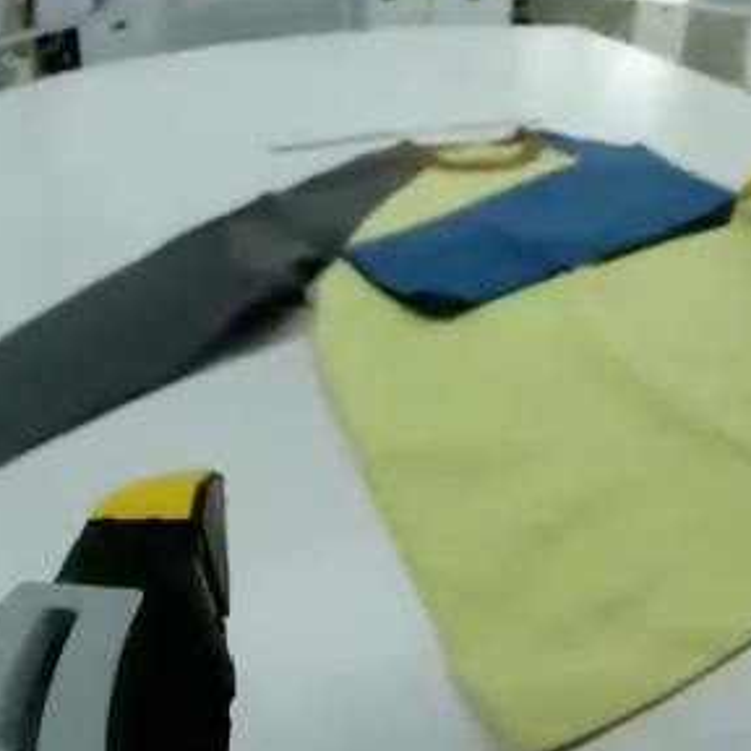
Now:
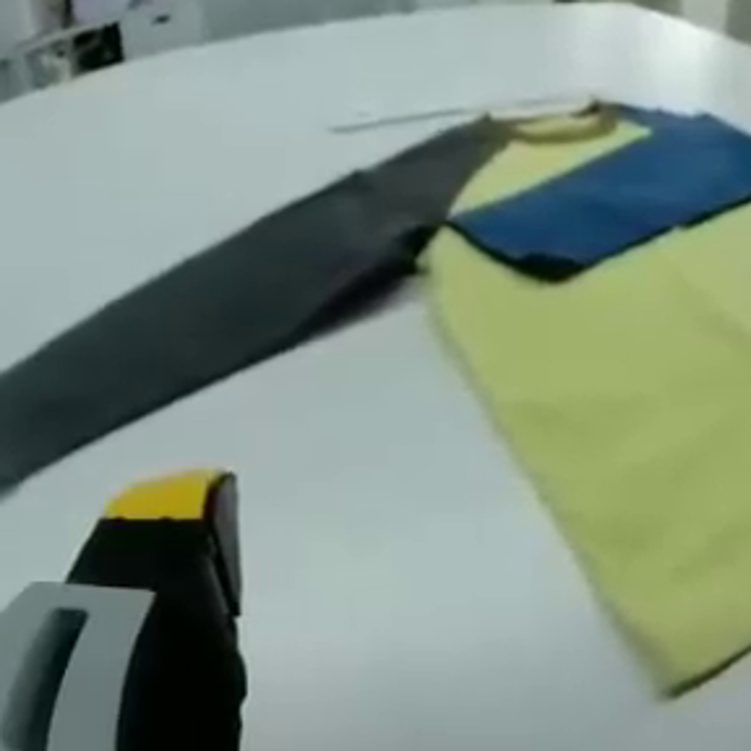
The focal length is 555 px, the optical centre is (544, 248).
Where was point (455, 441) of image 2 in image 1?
[321, 486]
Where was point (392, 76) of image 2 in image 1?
[322, 98]
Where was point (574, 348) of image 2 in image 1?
[455, 392]
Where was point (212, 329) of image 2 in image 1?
[108, 355]
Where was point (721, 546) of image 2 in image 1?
[590, 613]
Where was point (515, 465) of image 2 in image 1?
[378, 515]
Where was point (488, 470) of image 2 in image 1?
[351, 518]
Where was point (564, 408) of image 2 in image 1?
[436, 456]
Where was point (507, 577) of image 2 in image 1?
[360, 630]
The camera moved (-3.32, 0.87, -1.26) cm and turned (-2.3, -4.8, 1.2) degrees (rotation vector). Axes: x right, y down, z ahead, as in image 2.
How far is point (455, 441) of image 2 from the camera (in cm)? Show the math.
Same point in image 1: (321, 486)
Lens distortion: too large to triangulate
Estimated depth ~ 21.5 cm
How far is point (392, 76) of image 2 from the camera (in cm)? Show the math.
Same point in image 1: (322, 98)
Lens distortion: too large to triangulate
Estimated depth ~ 64.1 cm
